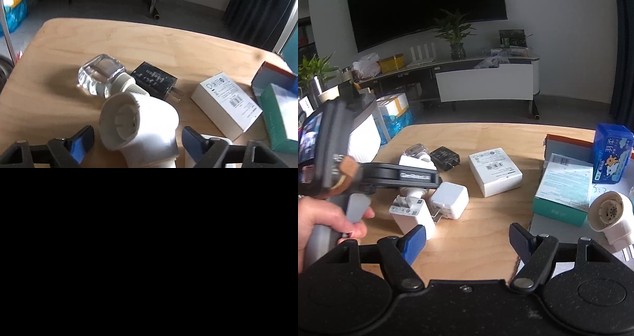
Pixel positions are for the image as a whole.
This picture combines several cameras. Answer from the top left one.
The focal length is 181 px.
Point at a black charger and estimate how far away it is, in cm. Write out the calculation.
Position in the image: (155, 80)
Edge pixels: (133, 70), (181, 96)
Size in pixels = sqrt((181 - 133)^2 + (96 - 70)^2) = 55 px
Actual size: about 6.5 cm
Depth = focal length * actual size / size in pixels = 181 * 6.5 / 55 = 21.4 cm
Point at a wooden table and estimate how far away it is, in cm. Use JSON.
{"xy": [63, 39], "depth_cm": 25.0}
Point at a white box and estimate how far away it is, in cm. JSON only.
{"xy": [226, 104], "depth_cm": 18.0}
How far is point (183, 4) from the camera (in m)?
1.403
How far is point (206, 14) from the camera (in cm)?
141.9
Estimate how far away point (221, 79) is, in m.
0.210
